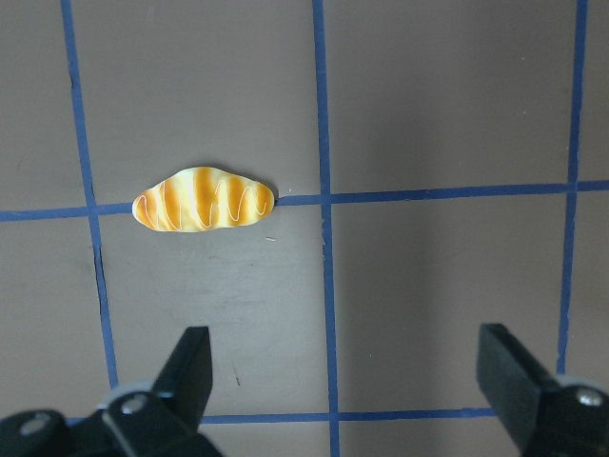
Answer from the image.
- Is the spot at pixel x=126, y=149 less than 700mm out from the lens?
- Yes.
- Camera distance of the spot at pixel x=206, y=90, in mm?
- I'd say 431mm.
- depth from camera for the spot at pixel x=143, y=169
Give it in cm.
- About 44.7cm.
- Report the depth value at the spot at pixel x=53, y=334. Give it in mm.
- The camera is 484mm from the spot at pixel x=53, y=334.
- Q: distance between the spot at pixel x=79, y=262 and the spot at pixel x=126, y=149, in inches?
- I get 5.1in.
